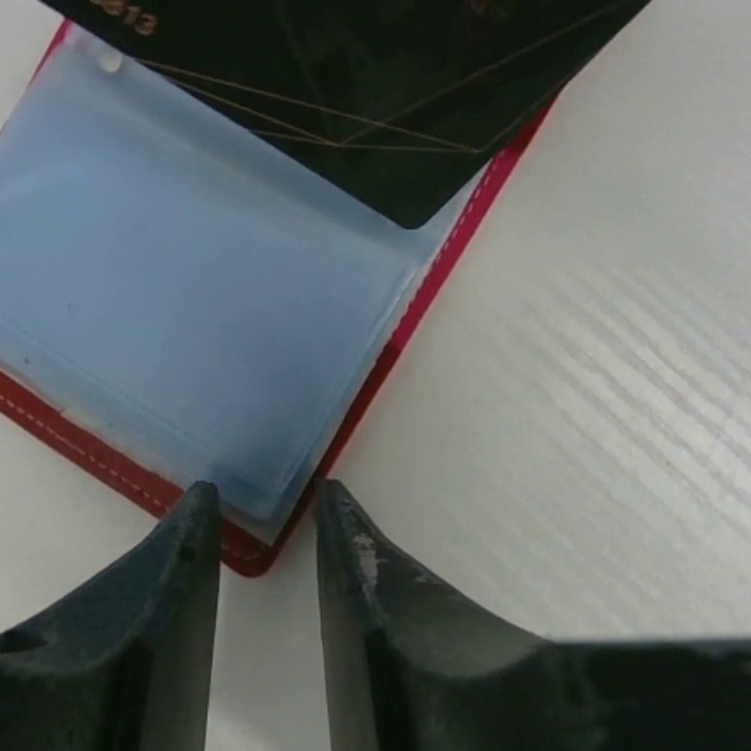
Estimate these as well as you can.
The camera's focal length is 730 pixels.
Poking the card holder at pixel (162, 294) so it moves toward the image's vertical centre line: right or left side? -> left
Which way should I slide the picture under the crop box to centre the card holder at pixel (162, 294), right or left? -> right
